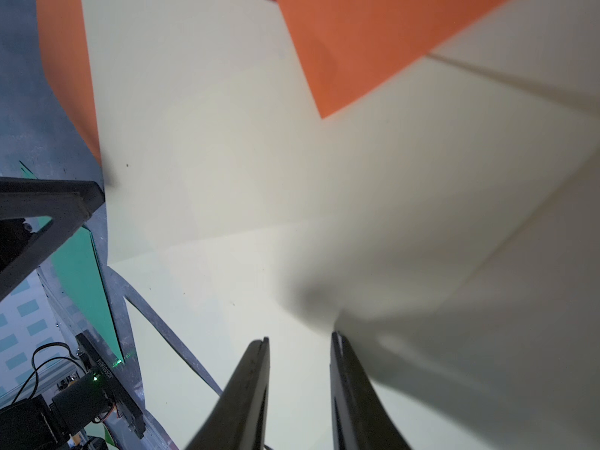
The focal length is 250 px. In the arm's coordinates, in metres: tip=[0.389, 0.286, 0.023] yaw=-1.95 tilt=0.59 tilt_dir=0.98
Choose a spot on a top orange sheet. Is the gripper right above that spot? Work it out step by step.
Top orange sheet: pixel (358, 39)
Spot straight below the gripper: (313, 340)
Gap right in the picture: about 0.012 m
Gap up in the picture: about 0.097 m
Picture right, in the arm's axes = (cos(yaw), sin(yaw)) = (cos(-1.95), sin(-1.95)) = (-0.370, -0.929)
Picture up, in the arm's axes = (-sin(yaw), cos(yaw)) = (0.929, -0.370)
Move = gap right * picture right + gap up * picture up = 0.012 * (-0.370, -0.929) + 0.097 * (0.929, -0.370) = (0.086, -0.047) m
Goal = tip + move = (0.389, 0.286) + (0.086, -0.047) = (0.475, 0.239) m
Distance to move = sqrt(0.086^2 + (-0.047)^2) = 0.098 m
Lined up (within 0.02 m)? 0.098 >= 0.02, so no
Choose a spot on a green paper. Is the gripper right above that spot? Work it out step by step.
Green paper: pixel (75, 264)
Spot straight below the gripper: (313, 340)
Gap right in the picture: about -0.334 m
Gap up in the picture: about -0.075 m, ignoring height (the point only appears above the landing spot because of the viewpoint)
Picture right, in the arm's axes = (cos(yaw), sin(yaw)) = (cos(-1.95), sin(-1.95)) = (-0.370, -0.929)
Picture up, in the arm's axes = (-sin(yaw), cos(yaw)) = (0.929, -0.370)
Move = gap right * picture right + gap up * picture up = -0.334 * (-0.370, -0.929) + (-0.075) * (0.929, -0.370) = (0.054, 0.338) m
Goal = tip + move = (0.389, 0.286) + (0.054, 0.338) = (0.443, 0.624) m
Distance to move = sqrt(0.054^2 + 0.338^2) = 0.342 m
Lined up (within 0.02 m)? 0.342 >= 0.02, so no
